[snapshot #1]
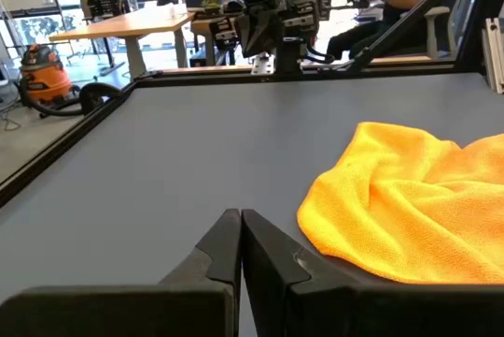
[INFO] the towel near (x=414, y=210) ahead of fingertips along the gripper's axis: 14.1 centimetres
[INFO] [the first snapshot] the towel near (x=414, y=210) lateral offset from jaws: right 16.9 centimetres
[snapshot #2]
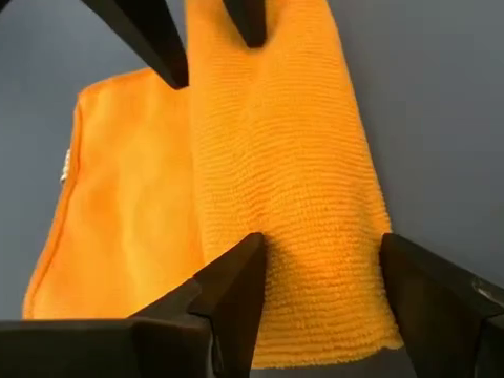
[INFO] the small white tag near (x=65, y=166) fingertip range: 16.9 centimetres
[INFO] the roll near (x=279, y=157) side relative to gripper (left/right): left
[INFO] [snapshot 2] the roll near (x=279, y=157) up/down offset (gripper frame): up 2.7 centimetres
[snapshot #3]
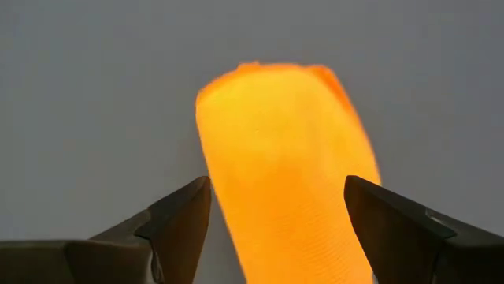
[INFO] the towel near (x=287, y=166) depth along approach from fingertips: 2.9 centimetres
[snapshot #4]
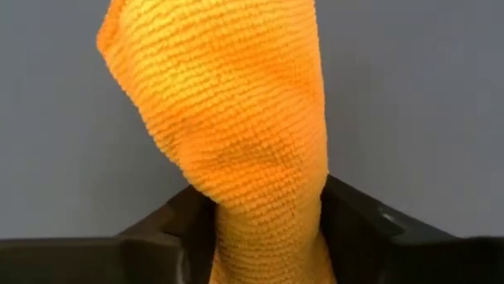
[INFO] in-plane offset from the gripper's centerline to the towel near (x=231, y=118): left 1.2 centimetres, up 3.7 centimetres
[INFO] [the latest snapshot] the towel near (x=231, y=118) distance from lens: 6.6 centimetres
